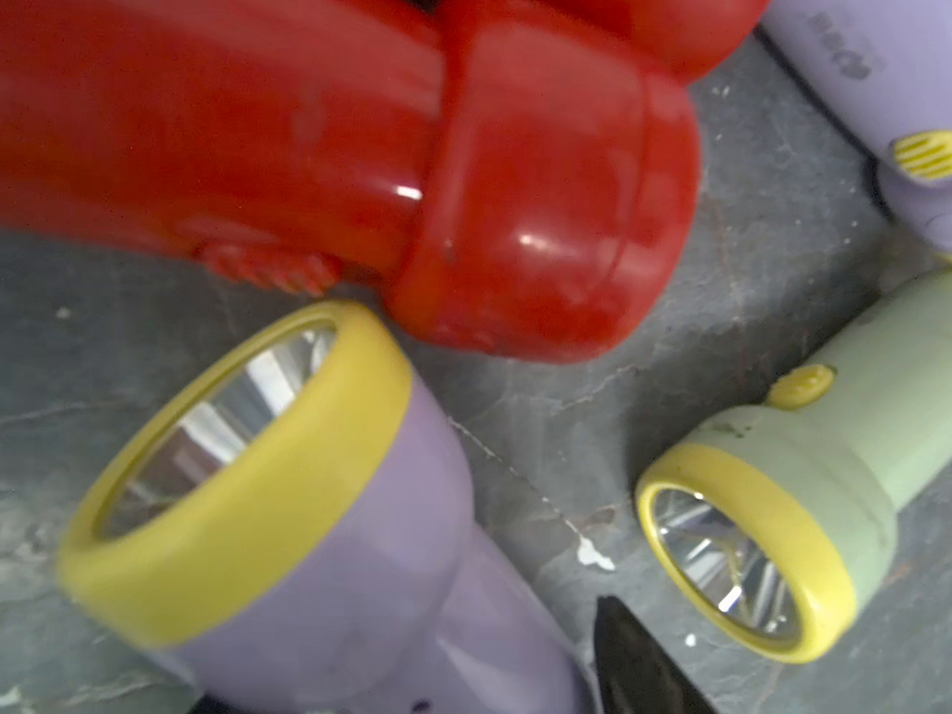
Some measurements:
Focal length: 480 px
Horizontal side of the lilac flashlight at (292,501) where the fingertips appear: right
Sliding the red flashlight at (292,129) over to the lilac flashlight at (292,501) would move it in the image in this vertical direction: down.
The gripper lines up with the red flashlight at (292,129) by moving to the left.
